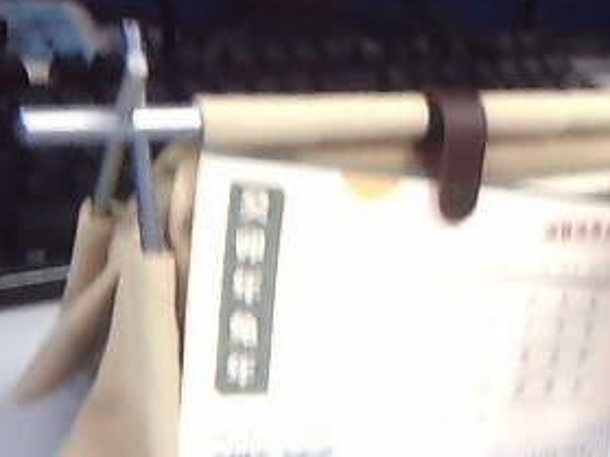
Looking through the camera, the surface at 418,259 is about 29.1 cm away.
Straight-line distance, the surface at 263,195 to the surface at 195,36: 35.0 cm.
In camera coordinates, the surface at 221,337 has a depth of 26.9 cm.
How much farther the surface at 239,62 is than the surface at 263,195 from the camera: 28.0 cm.
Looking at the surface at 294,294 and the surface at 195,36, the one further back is the surface at 195,36.
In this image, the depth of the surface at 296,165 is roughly 26.7 cm.
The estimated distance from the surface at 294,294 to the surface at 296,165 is 3.5 cm.
